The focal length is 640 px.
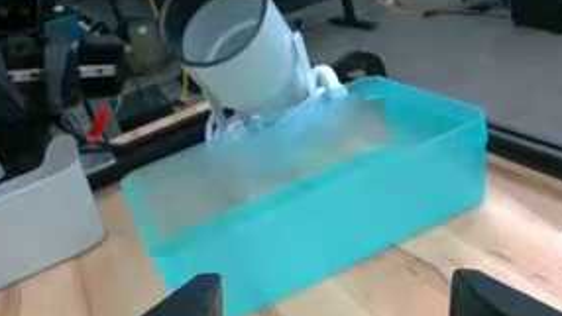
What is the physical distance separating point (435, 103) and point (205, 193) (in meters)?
0.215

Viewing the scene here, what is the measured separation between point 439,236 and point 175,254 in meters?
0.184

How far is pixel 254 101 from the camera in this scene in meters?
0.626

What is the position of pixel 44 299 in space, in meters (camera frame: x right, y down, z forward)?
(-0.200, 0.120, 0.537)

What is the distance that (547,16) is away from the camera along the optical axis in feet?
11.136

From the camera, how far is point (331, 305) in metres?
0.411

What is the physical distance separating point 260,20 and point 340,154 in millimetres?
146

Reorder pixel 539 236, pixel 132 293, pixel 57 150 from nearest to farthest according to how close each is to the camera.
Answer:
pixel 539 236 → pixel 132 293 → pixel 57 150

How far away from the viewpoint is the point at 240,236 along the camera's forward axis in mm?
401

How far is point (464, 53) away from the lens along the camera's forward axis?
358.0 cm

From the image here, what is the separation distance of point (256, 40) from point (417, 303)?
10.91 inches

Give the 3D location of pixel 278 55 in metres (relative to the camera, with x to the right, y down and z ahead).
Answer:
(-0.003, -0.093, 0.598)

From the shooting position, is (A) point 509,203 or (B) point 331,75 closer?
(A) point 509,203

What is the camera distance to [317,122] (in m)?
0.601

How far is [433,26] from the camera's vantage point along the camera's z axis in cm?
426.2

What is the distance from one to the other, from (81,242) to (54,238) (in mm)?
25

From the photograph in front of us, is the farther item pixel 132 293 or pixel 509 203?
pixel 132 293

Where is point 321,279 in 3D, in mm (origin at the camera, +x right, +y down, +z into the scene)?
(28, 84, 438)

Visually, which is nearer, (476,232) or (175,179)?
(476,232)

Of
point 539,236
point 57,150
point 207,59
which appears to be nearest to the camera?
point 539,236

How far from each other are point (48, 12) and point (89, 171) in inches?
8.31

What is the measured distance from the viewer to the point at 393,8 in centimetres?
478.7

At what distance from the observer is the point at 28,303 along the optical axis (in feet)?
1.778
